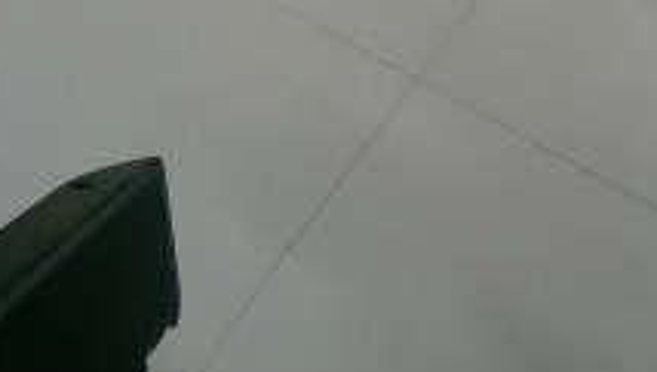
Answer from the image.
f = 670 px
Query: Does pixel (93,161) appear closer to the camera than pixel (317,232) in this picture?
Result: nope
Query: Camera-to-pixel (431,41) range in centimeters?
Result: about 19.6 centimeters
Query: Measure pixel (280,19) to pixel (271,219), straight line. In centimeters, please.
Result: about 6.6 centimeters
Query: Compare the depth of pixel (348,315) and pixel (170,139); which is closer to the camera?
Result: pixel (348,315)
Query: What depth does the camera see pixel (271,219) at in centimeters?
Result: about 19.0 centimeters
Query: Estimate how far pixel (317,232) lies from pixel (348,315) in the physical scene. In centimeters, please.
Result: about 2.4 centimeters
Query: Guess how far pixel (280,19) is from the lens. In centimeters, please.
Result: about 21.4 centimeters
